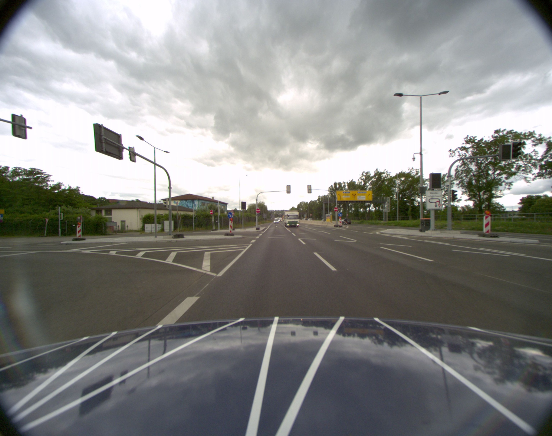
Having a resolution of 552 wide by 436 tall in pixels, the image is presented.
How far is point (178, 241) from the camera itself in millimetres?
15323

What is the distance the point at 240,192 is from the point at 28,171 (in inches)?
1514

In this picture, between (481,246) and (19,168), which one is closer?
(481,246)

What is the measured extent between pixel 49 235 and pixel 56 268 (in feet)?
102

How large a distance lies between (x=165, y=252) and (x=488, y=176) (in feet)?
159

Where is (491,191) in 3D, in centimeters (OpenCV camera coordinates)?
(3373, -454, 3055)

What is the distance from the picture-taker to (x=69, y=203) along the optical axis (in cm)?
4060

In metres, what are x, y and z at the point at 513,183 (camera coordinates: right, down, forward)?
(36.84, -5.76, 30.19)

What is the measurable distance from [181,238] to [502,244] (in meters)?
20.6

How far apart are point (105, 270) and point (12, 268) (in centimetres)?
405

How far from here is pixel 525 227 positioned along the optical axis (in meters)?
20.4

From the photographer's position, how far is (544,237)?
1496 centimetres

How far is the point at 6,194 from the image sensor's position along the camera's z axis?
35901 millimetres

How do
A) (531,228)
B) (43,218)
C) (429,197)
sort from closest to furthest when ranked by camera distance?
(429,197)
(531,228)
(43,218)

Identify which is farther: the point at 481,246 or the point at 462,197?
the point at 462,197

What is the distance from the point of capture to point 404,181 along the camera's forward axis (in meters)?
47.3

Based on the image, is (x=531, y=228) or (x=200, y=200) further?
(x=200, y=200)

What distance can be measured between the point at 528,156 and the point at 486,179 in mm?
4828

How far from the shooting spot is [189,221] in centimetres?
3283

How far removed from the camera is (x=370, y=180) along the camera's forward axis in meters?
70.5

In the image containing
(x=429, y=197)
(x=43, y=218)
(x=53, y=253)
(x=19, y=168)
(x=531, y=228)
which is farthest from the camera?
(x=19, y=168)

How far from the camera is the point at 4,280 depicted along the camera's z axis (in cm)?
600

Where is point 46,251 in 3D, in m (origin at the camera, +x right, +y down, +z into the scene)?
(-14.12, 1.93, 11.89)
